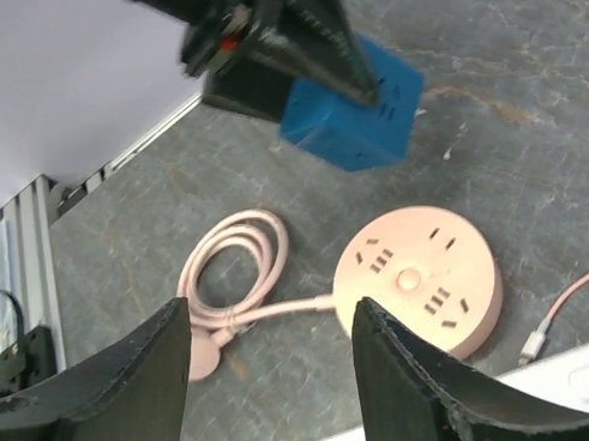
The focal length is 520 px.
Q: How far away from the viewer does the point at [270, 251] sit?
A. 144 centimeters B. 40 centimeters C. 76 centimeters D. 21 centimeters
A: B.
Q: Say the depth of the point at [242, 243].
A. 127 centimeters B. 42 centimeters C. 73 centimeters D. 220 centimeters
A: B.
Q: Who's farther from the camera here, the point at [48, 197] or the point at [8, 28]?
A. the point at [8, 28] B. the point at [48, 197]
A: B.
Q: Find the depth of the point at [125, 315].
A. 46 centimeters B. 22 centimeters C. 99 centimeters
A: A.
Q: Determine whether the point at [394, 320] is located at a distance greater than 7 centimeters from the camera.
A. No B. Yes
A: B.
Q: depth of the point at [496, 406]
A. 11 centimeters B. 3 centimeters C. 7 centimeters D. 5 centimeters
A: C.
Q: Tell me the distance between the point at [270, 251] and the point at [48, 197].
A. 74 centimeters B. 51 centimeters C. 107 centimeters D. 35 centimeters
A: D.
